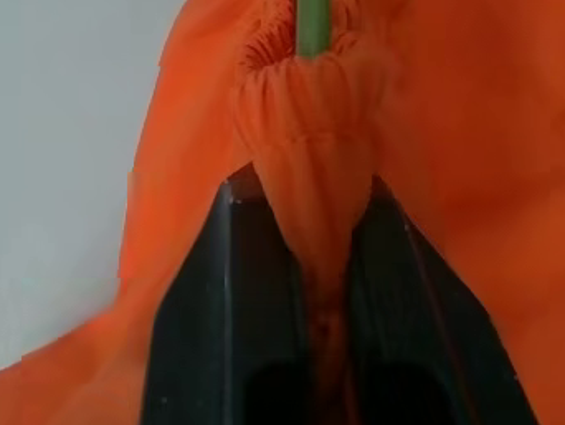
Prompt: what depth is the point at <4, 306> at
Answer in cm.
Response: 27.4 centimeters

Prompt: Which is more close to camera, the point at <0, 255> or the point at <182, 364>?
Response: the point at <182, 364>

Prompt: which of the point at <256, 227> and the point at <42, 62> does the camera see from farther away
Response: the point at <42, 62>

